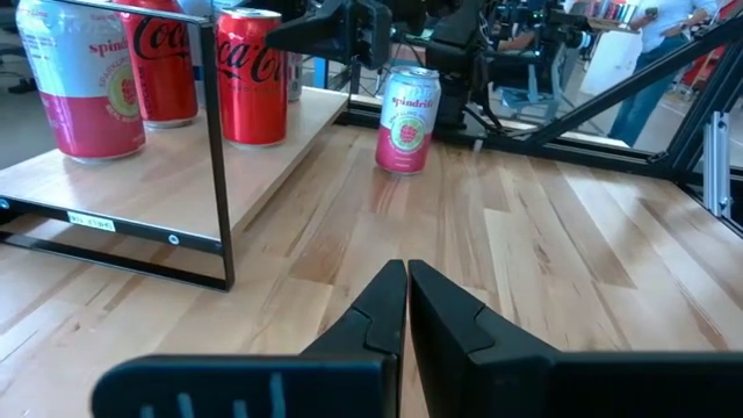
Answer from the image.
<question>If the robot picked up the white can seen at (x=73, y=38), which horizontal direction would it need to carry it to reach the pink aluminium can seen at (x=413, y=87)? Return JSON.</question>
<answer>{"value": "right"}</answer>
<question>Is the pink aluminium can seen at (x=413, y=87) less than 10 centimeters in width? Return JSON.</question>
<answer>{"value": true}</answer>
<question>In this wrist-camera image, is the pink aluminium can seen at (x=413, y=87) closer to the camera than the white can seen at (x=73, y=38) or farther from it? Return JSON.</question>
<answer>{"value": "farther"}</answer>
